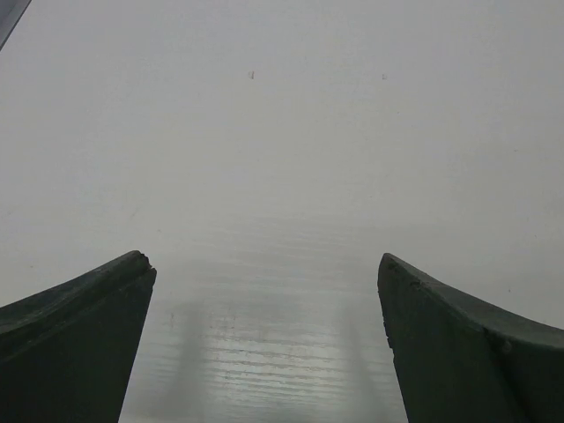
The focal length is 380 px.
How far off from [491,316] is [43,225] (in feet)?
0.72

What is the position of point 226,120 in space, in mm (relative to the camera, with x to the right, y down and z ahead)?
(-36, -58, 245)

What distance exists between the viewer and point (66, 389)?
85mm

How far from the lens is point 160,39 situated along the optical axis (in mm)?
282

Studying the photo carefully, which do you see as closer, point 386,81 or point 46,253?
point 46,253

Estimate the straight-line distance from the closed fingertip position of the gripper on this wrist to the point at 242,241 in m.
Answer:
0.06

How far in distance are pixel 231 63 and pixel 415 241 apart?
6.84 inches

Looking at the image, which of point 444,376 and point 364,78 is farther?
point 364,78

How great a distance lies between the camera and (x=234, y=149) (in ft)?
0.77

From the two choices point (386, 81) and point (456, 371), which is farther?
point (386, 81)

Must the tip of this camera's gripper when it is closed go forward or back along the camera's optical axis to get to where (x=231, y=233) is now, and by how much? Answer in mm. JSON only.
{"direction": "forward", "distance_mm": 57}

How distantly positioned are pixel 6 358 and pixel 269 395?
12.5 centimetres

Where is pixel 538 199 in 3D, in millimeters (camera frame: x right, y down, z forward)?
(144, -7, 216)

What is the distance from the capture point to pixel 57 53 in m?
0.28

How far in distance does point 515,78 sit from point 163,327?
0.889 ft

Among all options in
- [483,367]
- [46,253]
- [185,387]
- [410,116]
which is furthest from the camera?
[410,116]

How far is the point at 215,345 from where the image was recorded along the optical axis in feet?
0.59

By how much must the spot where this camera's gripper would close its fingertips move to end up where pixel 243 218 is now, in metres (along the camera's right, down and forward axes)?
(-0.014, -0.015, 0.062)

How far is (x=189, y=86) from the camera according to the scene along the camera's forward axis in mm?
258

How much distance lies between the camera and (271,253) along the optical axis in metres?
0.20

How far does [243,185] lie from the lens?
0.22 metres

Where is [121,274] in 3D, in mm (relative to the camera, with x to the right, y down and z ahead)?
(-49, 19, 116)

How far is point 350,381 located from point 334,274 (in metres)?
0.05

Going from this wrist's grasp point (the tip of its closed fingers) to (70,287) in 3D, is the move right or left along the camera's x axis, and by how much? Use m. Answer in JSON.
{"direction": "left", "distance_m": 0.049}

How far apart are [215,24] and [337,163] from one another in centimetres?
15.3

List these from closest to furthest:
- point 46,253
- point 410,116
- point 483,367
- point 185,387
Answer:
point 483,367 → point 185,387 → point 46,253 → point 410,116

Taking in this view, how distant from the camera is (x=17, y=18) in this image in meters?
0.30
